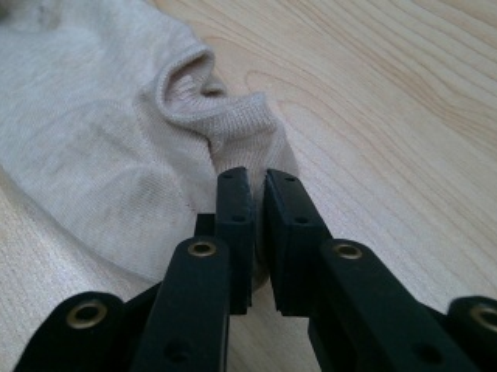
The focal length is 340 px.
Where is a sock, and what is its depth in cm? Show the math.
Position in the image: (103, 115)
Endpoints: (17, 186), (194, 39)
Size in pixels = sqrt((194 - 17)^2 + (186 - 39)^2) = 230 px
Physical size: about 8.0 cm
Distance = focal length * physical size / size in pixels = 340 * 8.0 / 230 = 11.8 cm
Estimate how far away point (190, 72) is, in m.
0.12
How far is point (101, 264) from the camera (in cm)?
9.5
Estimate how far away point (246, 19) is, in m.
0.17
